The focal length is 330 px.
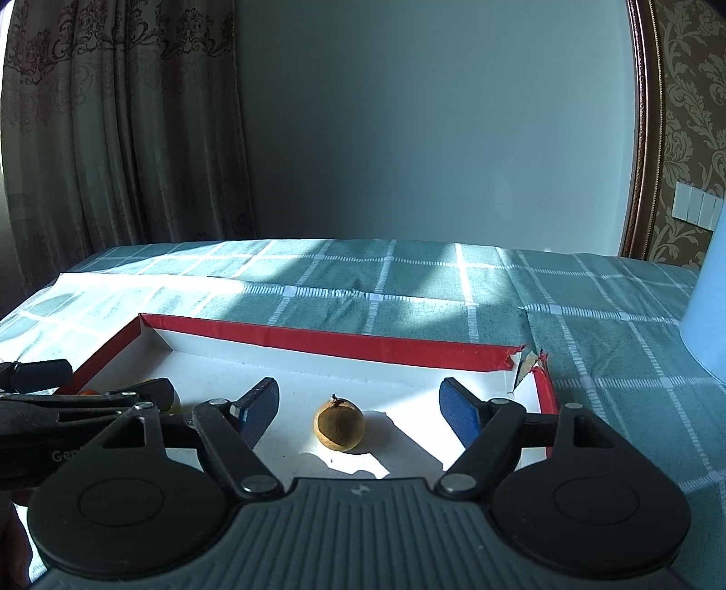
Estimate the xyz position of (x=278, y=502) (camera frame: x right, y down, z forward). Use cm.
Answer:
(-1.4, 3.5, 5.1)

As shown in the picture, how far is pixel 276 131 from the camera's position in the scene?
102.1 cm

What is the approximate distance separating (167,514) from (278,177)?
118.3 cm

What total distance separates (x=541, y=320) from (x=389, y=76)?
830 millimetres

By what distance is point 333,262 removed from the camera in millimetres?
418

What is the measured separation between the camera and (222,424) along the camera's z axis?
0.256ft

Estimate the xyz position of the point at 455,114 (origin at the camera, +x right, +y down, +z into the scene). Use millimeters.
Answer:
(258, -499, 777)

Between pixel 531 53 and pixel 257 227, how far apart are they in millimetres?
1090

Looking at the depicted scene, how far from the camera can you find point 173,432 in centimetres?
7.8

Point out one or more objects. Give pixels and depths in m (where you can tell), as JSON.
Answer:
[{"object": "teal checked tablecloth", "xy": [408, 290], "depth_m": 0.346}, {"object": "pale blue container", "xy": [708, 290]}, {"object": "plain grey-blue wall", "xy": [431, 135], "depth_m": 0.834}]

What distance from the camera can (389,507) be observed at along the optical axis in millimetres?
50

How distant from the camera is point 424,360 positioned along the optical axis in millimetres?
214

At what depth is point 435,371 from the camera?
0.214 m

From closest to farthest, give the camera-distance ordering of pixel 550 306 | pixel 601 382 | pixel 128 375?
1. pixel 601 382
2. pixel 128 375
3. pixel 550 306

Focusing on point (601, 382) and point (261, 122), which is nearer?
point (601, 382)

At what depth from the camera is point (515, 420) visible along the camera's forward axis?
8.0cm

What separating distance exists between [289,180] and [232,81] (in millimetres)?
449
